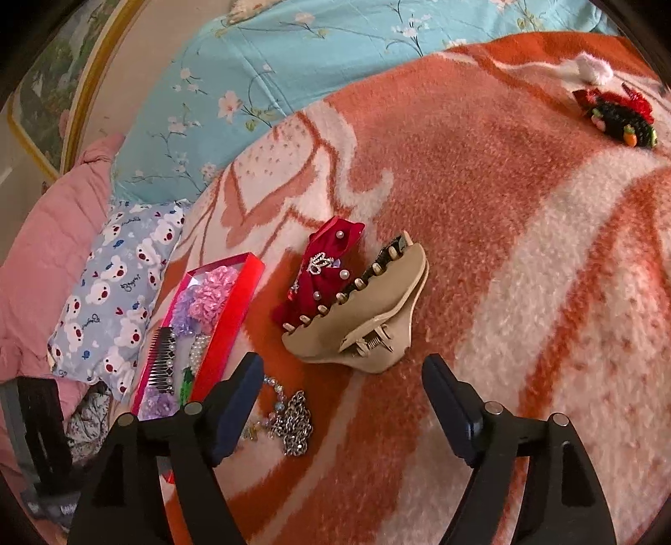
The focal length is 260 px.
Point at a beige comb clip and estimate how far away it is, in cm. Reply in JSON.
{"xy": [364, 332], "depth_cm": 13.6}
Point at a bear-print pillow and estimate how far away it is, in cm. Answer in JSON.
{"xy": [126, 286], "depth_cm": 44.8}
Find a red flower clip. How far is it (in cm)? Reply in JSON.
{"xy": [320, 278], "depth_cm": 22.0}
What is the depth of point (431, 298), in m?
0.154
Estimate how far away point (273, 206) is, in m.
0.369
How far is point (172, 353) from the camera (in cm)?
30.6
